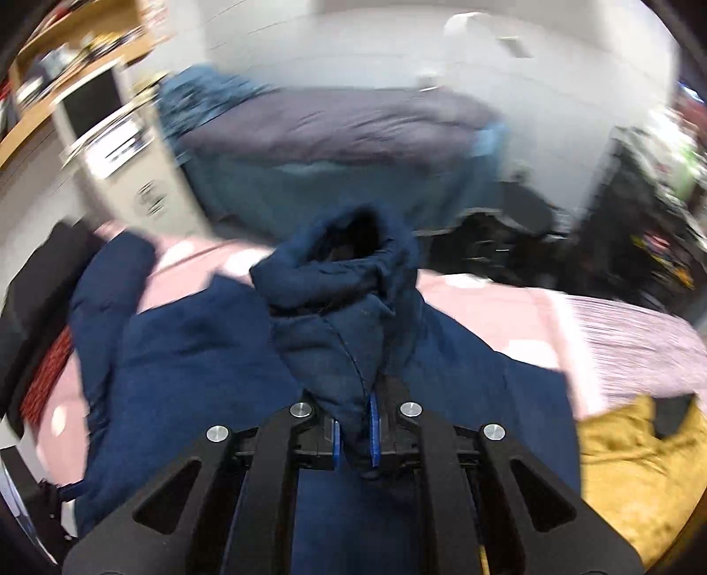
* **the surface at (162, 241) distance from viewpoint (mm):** 565
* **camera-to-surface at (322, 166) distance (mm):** 779
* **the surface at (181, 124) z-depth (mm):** 1032
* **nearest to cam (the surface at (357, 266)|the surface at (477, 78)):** surface at (357, 266)
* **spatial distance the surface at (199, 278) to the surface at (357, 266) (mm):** 462
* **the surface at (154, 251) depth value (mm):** 510
